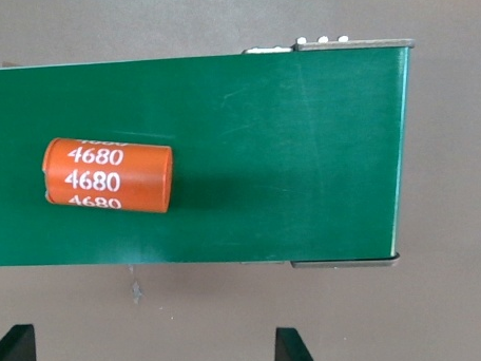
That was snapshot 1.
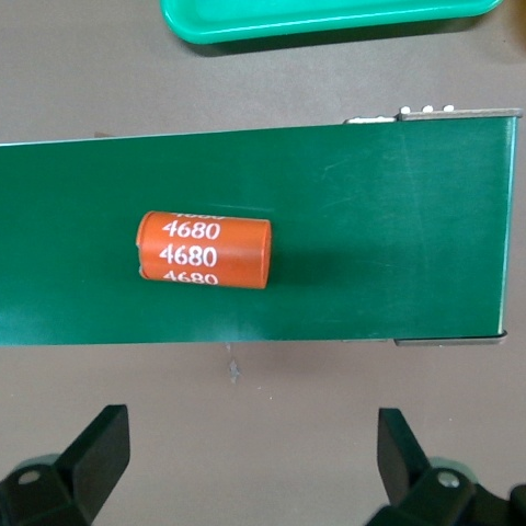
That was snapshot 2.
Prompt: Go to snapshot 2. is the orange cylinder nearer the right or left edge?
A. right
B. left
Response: B

